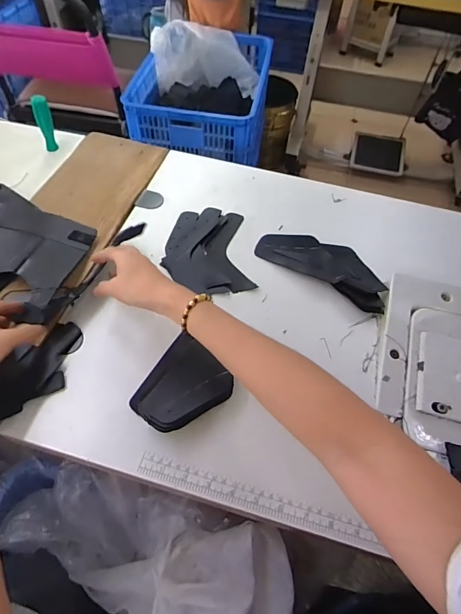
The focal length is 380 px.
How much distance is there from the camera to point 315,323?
1.720 feet

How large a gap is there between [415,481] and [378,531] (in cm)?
4.8

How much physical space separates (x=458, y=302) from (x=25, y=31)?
1436 mm

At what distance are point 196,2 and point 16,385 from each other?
1832mm

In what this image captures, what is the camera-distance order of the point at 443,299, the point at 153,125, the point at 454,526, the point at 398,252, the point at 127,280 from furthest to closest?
1. the point at 153,125
2. the point at 398,252
3. the point at 443,299
4. the point at 127,280
5. the point at 454,526

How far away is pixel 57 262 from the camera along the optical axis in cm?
53.4

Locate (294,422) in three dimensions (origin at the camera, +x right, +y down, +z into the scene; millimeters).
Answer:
(56, 101, 333)

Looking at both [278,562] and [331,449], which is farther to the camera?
[278,562]

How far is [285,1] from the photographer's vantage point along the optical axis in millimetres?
1628

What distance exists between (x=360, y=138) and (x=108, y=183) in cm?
230.1

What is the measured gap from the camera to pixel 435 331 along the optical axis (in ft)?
1.66

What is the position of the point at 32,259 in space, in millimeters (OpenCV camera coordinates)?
(-279, -68, 539)

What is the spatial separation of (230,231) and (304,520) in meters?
0.41

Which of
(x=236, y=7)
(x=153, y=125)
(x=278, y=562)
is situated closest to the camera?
(x=278, y=562)

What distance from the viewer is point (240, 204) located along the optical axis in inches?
25.91

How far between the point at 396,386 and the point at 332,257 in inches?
8.25

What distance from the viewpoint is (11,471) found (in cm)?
58.9

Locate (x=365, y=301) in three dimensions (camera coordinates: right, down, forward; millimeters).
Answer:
(188, -8, 532)

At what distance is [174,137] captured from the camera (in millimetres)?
1319

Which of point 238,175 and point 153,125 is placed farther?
point 153,125

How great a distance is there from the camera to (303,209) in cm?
66.6

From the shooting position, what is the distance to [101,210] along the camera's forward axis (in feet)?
2.04

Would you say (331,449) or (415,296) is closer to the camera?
(331,449)
